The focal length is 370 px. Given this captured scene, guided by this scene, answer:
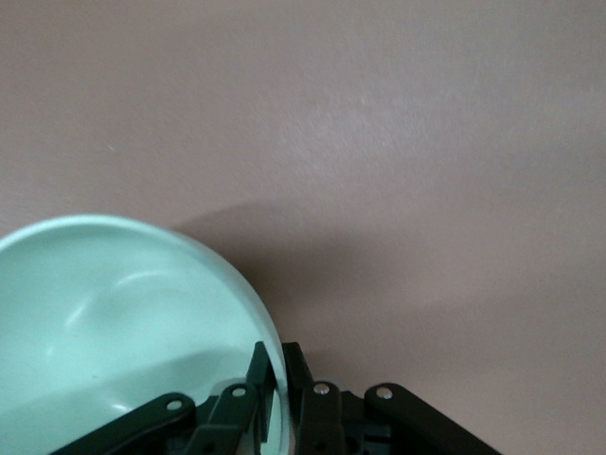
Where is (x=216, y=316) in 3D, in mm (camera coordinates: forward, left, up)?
(175, 42, -42)

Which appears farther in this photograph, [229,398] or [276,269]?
[276,269]

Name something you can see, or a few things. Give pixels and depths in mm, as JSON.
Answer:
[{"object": "green bowl", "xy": [105, 314], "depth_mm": 173}]

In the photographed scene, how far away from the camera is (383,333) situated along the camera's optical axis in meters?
0.183

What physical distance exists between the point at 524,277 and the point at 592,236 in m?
0.038

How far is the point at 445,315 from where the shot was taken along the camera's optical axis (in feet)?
0.597

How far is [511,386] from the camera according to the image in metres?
0.184

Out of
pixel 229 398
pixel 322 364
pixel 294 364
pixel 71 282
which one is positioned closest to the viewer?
pixel 229 398

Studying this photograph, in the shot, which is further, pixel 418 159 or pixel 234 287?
pixel 418 159

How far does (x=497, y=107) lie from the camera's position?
0.174 metres

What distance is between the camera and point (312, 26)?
17.2 cm

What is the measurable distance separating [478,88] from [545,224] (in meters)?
0.073

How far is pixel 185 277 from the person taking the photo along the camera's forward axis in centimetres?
17.1

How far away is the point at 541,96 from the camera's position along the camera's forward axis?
0.567ft

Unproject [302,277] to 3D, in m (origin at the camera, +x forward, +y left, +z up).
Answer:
(0.182, 0.001, -0.024)

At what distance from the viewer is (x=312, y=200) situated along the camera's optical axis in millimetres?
178

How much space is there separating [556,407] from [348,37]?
0.691 feet

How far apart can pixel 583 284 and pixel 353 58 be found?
0.519 ft
